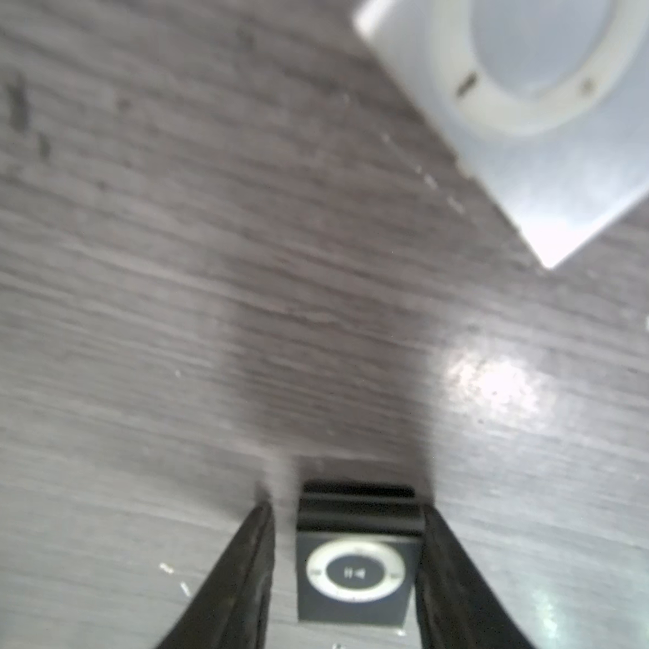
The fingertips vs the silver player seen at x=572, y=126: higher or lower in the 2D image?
lower
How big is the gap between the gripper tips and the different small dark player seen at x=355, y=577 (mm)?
12
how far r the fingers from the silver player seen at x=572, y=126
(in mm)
93
